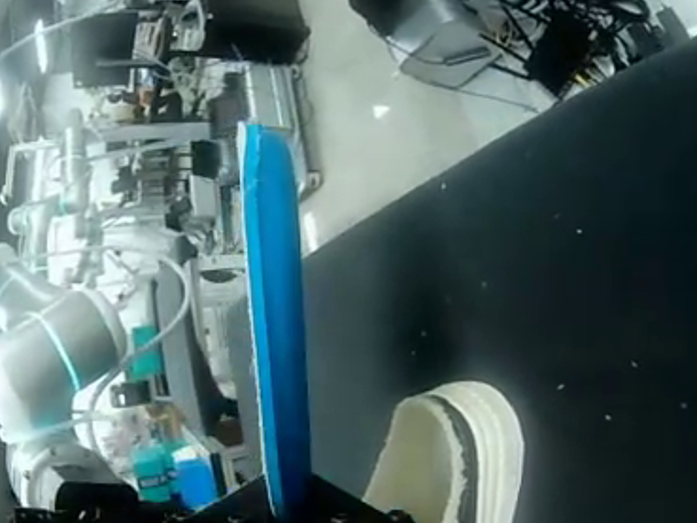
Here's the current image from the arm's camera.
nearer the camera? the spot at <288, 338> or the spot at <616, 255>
spot at <288, 338>
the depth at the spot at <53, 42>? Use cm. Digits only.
301.9
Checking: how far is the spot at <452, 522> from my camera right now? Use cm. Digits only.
16.4
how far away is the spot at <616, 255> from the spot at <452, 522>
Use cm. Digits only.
15.1
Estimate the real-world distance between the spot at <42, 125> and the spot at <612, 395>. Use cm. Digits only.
480.6
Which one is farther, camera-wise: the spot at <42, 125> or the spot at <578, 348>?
spot at <42, 125>
